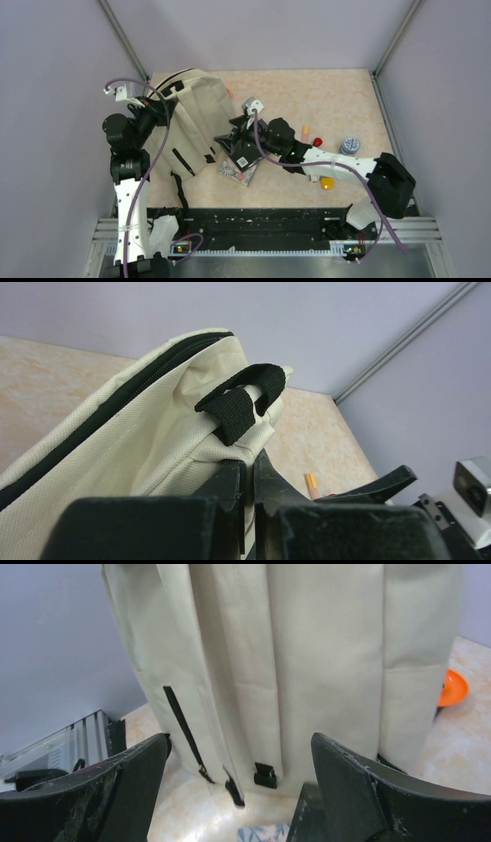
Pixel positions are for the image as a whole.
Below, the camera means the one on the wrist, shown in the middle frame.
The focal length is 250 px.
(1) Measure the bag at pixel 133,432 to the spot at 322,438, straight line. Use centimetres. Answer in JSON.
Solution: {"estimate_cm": 78.2}
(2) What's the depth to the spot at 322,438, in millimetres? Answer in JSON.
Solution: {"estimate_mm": 850}
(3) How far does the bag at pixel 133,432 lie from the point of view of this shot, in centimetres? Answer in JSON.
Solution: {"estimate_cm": 13.3}
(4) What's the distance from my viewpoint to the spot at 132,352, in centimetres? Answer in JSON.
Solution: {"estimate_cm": 61.7}
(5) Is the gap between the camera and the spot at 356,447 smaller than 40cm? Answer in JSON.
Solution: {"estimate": false}
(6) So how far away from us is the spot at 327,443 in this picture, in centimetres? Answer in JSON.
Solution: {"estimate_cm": 85.0}
